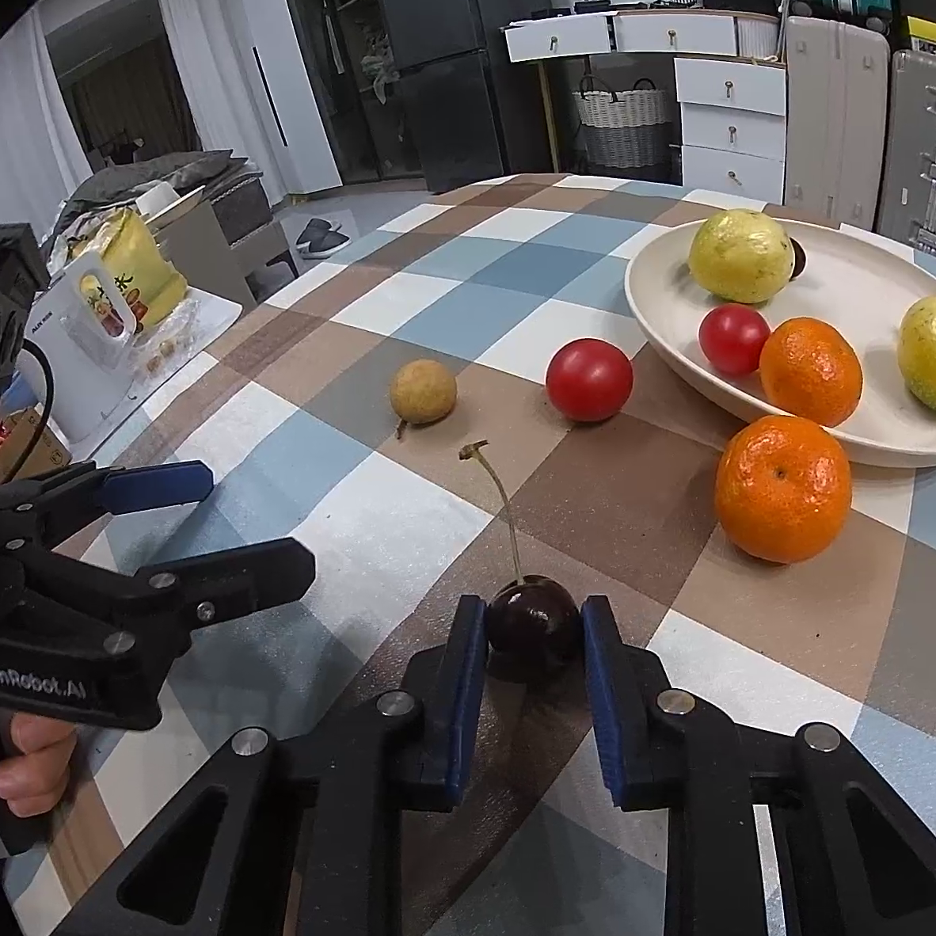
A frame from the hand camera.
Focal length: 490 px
> Is it untrue that the red tomato seen at (587, 379) is not left of the loose tangerine seen at (782, 488)? Answer in JSON.
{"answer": "yes"}
> If the camera had to face the cream bowl seen at (667, 317) squarely, which way would it rotate, left or right? Answer in JSON.
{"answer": "right"}
> Would it be a mistake to describe the red tomato seen at (587, 379) as being to the left of the loose tangerine seen at (782, 488) in this photo? Answer in JSON.
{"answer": "no"}
